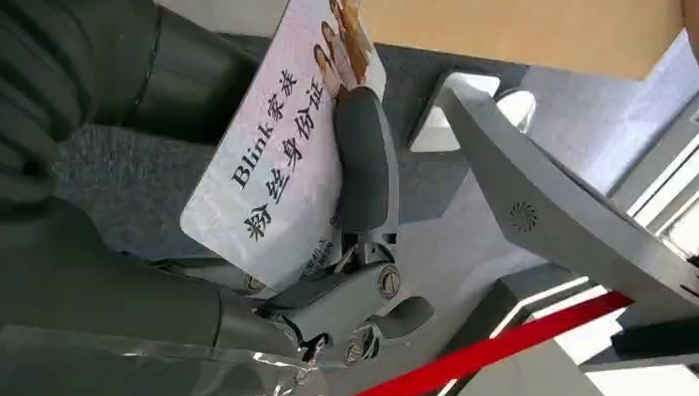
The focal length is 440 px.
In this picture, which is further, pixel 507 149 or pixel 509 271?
pixel 509 271

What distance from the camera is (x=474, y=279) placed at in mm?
3233

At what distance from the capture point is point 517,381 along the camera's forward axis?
3336 millimetres

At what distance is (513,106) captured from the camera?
1850 mm

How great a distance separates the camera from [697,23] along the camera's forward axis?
1.662ft

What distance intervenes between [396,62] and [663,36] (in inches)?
36.62

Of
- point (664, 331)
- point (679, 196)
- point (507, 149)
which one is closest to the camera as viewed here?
point (664, 331)

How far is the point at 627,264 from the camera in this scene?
1.073 m

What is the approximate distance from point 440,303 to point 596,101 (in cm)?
168.2

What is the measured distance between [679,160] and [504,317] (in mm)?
1824

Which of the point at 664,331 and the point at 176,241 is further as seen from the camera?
the point at 176,241

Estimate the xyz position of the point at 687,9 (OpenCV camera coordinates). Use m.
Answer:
(0.398, -0.222, 0.499)

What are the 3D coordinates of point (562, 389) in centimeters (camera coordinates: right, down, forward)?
(153.3, 137.5, 306.8)

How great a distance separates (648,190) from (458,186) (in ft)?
7.402

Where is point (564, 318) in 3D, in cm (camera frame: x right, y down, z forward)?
(50.2, 28.0, 99.8)

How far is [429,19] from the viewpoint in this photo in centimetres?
32.0

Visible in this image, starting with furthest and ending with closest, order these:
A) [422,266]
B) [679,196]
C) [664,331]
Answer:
[679,196]
[422,266]
[664,331]

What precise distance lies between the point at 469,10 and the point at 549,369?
3424mm

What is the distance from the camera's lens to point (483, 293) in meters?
3.599

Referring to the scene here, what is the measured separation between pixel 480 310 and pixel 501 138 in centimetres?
260.6

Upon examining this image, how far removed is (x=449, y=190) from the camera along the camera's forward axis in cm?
213.8

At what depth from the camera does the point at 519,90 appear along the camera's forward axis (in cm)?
181.5
